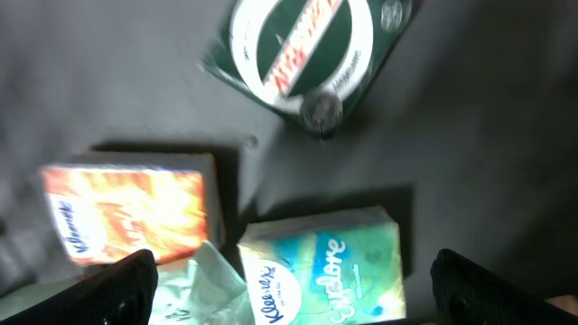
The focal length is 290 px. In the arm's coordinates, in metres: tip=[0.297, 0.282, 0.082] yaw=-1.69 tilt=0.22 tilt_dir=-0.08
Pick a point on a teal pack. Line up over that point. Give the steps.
Teal pack: at (321, 260)
Going straight down, the gripper lands at: (290, 197)
Error right in the image ≈ 0.014 m
Error up in the image ≈ -0.018 m
Image right, in the arm's axes = (cos(yaw), sin(yaw)) = (cos(-1.69), sin(-1.69)) = (-0.119, -0.993)
Image up, in the arm's axes = (-sin(yaw), cos(yaw)) = (0.993, -0.119)
Move = error right × image right + error up × image up = 0.014 × (-0.119, -0.993) + (-0.018) × (0.993, -0.119) = (-0.020, -0.012) m
Target = tip + move = (0.297, 0.282) + (-0.020, -0.012) = (0.277, 0.270) m
Length of the move = √((-0.020)² + (-0.012)²) = 0.023 m
Lined up already (within 0.02 m)? 0.023 ≥ 0.02, so no
